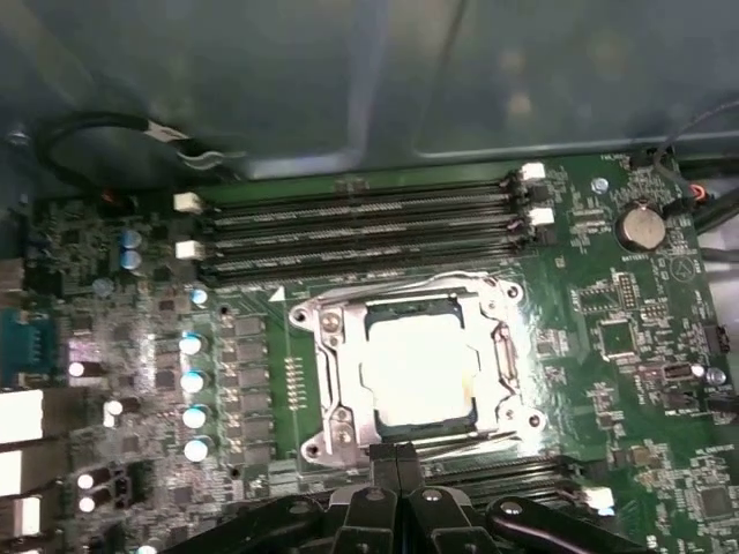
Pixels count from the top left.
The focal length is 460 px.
**Question:** Determine the distance from the metal-framed socket at (329, 382) to the cpu at (418, 367). Measure in centimetres.
**Answer:** 3.7cm

**Question:** Work out which of the cpu at (418, 367) and the spot at (147, 47) is closer to the camera.
**Answer:** the spot at (147, 47)

**Question:** Estimate the distance that separates the spot at (71, 284) and the green motherboard at (624, 347). Measure in centimetres.
**Answer:** 24.3cm

**Question:** What's the distance to the metal-framed socket at (329, 382) from the camera position (centimetres)?
**Answer:** 19.0cm

**Question:** Judging by depth only, is the spot at (152, 81) nearer to the viewer than the spot at (71, 284)? True or false?
**Answer:** true

**Question:** Given the spot at (551, 109) and the spot at (651, 149), return the one closer to the camera.
**Answer:** the spot at (551, 109)

**Question:** Calculate the distance from the spot at (147, 47) to the spot at (551, 109). Measure in centimetres.
**Answer:** 14.3cm

